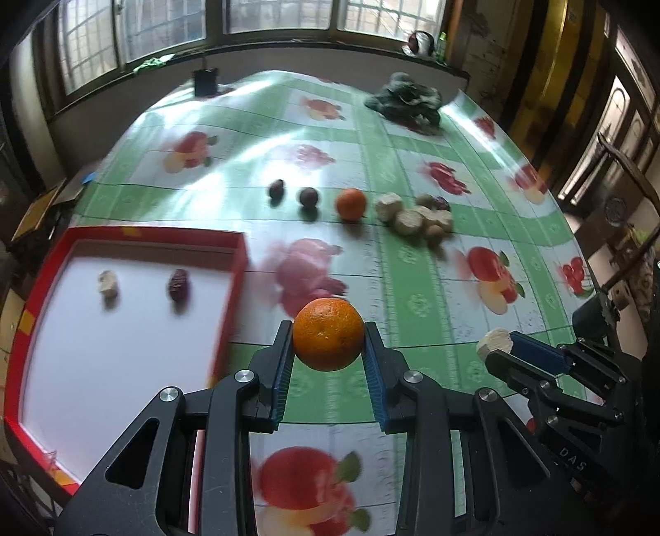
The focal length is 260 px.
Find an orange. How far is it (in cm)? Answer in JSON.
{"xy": [329, 333], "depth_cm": 10.3}
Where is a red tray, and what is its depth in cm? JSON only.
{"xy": [243, 256], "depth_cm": 21.7}
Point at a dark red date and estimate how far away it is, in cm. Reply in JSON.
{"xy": [178, 285], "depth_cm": 18.9}
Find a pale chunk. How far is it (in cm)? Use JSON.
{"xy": [108, 284], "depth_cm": 17.6}
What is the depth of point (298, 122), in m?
0.411
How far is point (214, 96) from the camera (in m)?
0.376
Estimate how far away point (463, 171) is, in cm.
38.4
